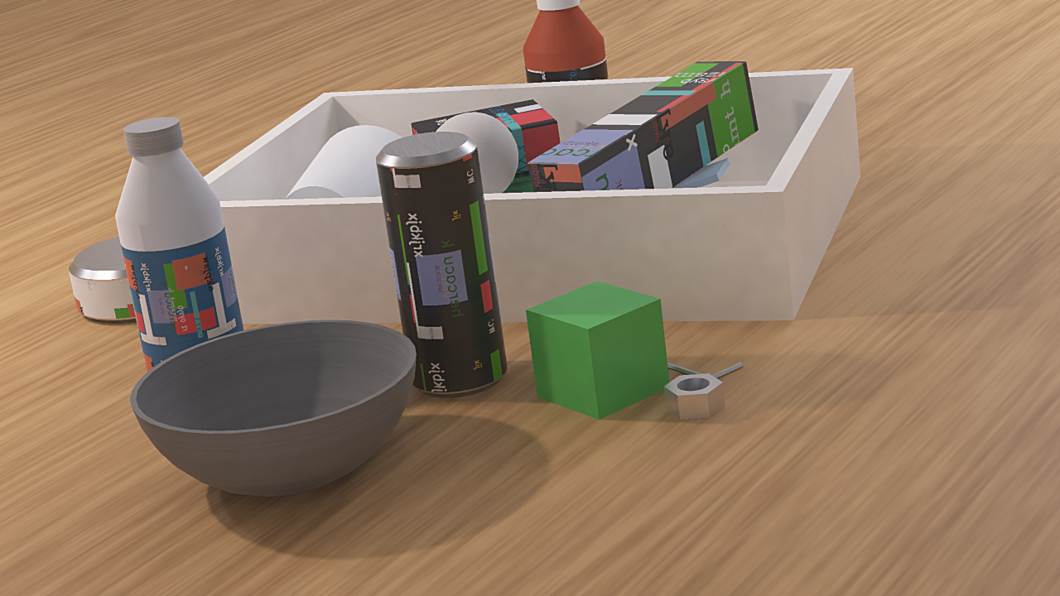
Q: Work out how far the nut at pixel 694,396 is from the box at pixel 656,134. [m] Round it.
A: roughly 0.26 meters
Q: Looking at the nut at pixel 694,396, how wide is it in m? Round it.
A: roughly 0.03 meters
Q: Before I do anything, I need to know how wide the cube at pixel 598,348 is. [m] Round it.
A: roughly 0.07 meters
Q: Which is the far one, the box at pixel 656,134 or the bowl at pixel 277,394?
A: the box
